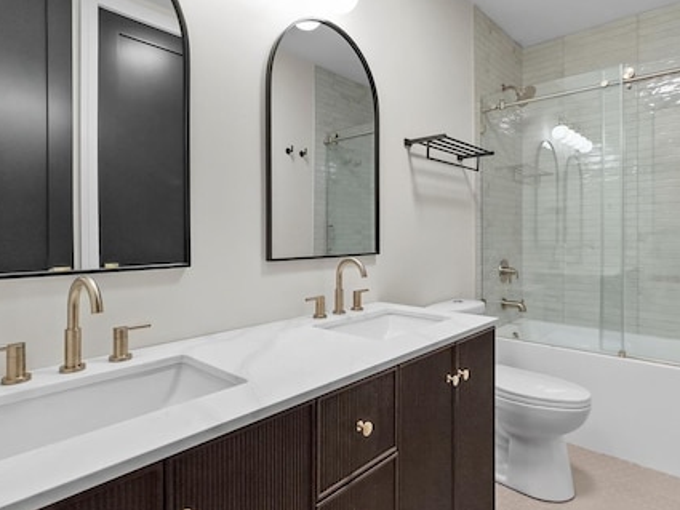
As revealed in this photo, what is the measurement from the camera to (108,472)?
0.60 m

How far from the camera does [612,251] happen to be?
101 inches

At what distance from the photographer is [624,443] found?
2.24 metres

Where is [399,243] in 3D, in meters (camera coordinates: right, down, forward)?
(0.28, -0.06, 2.10)

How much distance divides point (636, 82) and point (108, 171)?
2.72 m

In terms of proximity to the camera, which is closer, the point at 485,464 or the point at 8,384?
the point at 8,384

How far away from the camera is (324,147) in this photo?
5.59 ft

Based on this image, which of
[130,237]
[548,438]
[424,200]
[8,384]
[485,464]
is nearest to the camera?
[8,384]

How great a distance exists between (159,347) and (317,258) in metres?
0.66

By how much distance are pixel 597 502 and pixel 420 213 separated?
57.4 inches

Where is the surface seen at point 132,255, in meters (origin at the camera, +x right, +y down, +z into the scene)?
(-0.54, 0.00, 1.18)

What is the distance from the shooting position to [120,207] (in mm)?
1167

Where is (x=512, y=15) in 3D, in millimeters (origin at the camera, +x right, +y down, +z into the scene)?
(1135, -1575, 2848)

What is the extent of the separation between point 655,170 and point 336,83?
2033mm

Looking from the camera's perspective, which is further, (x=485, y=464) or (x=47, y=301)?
(x=485, y=464)

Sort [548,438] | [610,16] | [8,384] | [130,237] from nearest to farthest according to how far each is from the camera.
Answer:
[8,384]
[130,237]
[548,438]
[610,16]

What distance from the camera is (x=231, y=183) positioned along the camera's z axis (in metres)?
1.40

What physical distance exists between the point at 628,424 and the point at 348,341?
6.05 ft

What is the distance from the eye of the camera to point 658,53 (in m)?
2.76

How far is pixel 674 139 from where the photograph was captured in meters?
2.52

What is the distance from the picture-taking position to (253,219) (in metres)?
1.47

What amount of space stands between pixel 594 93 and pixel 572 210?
27.5 inches

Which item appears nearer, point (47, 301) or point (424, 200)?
point (47, 301)
